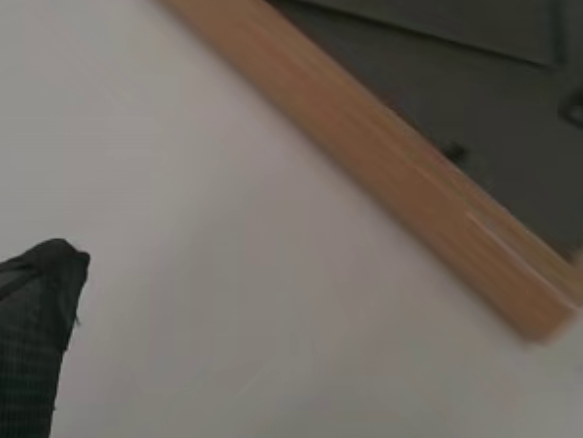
viewer distance to the point at (431, 335) (meters): 0.20
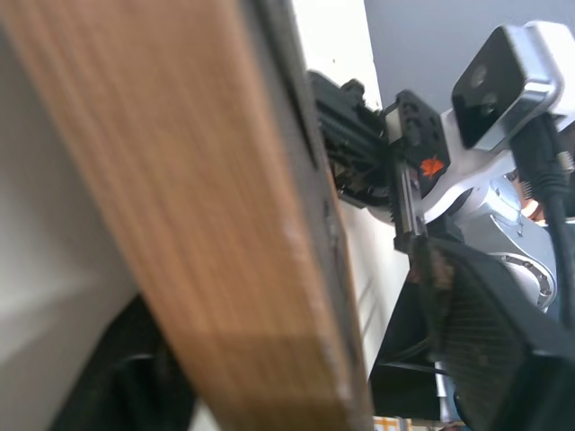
viewer distance to the point at (78, 82) (meters): 0.05
